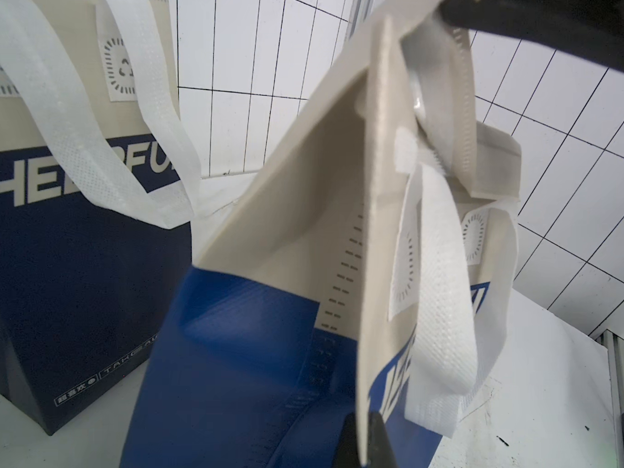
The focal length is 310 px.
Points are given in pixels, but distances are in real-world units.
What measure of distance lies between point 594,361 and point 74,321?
25.04 inches

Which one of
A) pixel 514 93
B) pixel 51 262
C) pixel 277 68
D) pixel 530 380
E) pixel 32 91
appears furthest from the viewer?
pixel 277 68

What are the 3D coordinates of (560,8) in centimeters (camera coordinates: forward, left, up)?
(8.7, -7.5, 6.4)

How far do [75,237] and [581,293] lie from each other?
716 mm

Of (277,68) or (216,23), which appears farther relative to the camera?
(277,68)

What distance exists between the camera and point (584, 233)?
48.9 cm

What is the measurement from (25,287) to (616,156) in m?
0.704

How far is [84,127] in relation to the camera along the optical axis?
0.532 ft

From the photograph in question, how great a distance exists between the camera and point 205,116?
0.590m

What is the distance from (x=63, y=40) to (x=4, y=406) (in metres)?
0.234

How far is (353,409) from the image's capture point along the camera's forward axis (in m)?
0.095

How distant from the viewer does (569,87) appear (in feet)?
1.525

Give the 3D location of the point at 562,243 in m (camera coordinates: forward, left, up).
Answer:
(0.516, -0.466, -0.016)

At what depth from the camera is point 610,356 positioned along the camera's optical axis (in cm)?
43.2

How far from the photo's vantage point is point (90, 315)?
0.219 meters

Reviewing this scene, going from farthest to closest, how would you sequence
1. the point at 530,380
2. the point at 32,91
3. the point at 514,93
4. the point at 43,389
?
the point at 514,93 > the point at 530,380 > the point at 43,389 > the point at 32,91

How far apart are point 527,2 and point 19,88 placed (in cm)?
19.1

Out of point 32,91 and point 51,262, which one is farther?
point 51,262

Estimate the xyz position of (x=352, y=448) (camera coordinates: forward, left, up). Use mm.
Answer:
(74, -10, -50)

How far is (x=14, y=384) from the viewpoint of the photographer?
0.217 metres

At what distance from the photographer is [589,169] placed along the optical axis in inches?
18.40

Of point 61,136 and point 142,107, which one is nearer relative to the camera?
point 61,136

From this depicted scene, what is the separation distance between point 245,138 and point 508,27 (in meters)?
0.617
